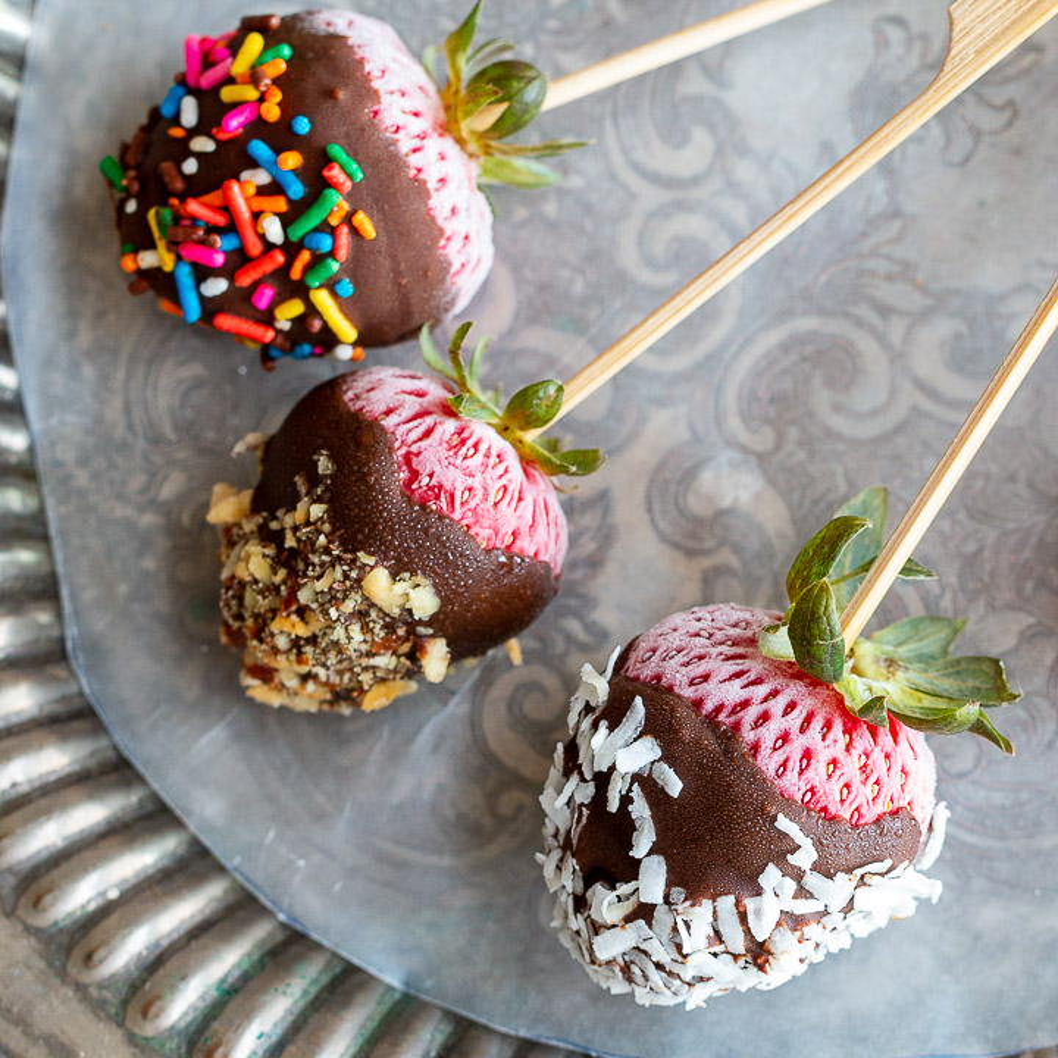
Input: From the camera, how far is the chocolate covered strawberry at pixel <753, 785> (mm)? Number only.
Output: 163
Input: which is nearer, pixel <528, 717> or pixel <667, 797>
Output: pixel <667, 797>
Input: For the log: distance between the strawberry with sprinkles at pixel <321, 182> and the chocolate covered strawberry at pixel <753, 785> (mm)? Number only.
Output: 79
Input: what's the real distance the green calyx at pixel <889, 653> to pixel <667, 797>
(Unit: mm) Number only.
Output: 31
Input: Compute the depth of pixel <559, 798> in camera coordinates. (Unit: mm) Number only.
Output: 173
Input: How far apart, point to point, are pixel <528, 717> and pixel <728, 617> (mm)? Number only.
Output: 35
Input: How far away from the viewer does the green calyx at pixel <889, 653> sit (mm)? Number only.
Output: 177
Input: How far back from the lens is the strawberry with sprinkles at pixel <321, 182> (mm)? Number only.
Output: 177
